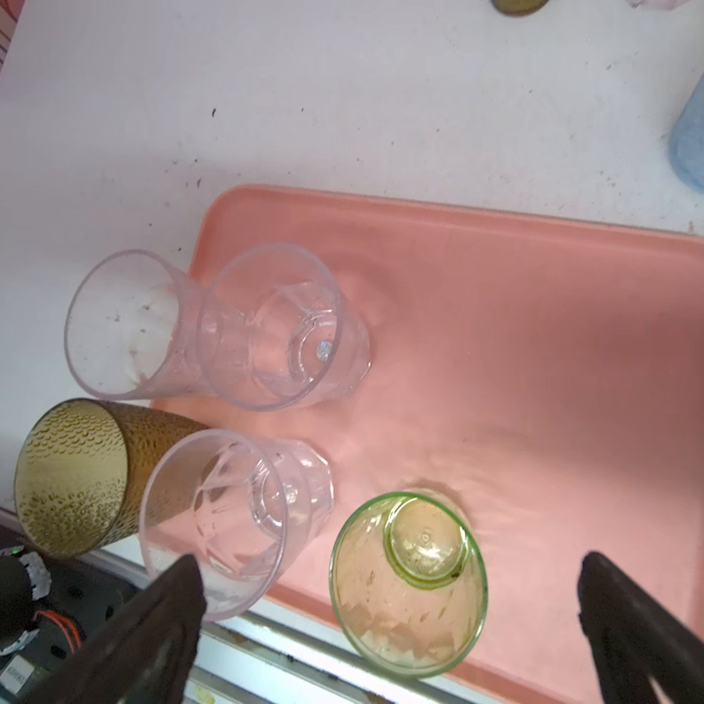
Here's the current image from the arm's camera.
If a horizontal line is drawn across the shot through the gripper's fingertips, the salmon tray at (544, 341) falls above it.
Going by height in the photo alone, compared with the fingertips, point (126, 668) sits lower.
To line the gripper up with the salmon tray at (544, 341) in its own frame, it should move 107 millimeters to the right and 23 millimeters down.
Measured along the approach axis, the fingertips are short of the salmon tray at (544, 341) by 169 millimeters.
